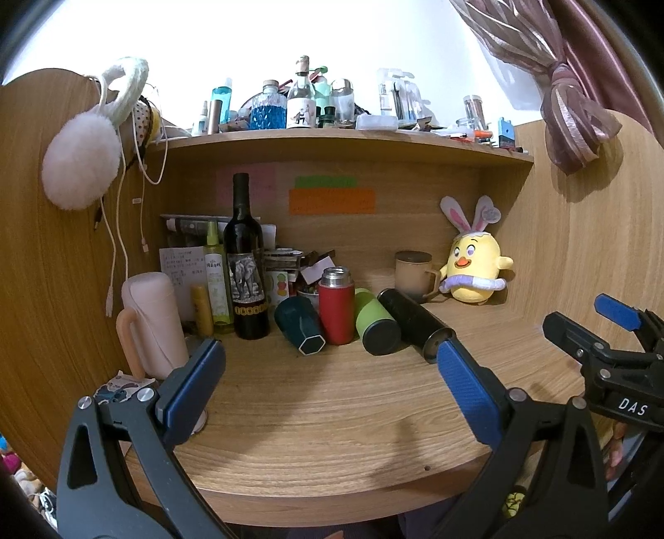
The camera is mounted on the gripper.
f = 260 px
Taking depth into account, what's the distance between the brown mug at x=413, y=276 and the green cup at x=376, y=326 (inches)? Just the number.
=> 9.3
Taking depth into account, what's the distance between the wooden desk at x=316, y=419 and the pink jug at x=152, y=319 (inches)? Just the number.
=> 9.6
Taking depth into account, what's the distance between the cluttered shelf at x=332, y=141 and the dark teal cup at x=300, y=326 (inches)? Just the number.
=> 11.9
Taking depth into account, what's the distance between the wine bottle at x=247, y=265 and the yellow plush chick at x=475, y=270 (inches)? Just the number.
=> 19.1
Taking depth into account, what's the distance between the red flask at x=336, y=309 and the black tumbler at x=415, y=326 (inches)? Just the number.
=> 5.1
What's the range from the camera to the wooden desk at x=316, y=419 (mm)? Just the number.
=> 260
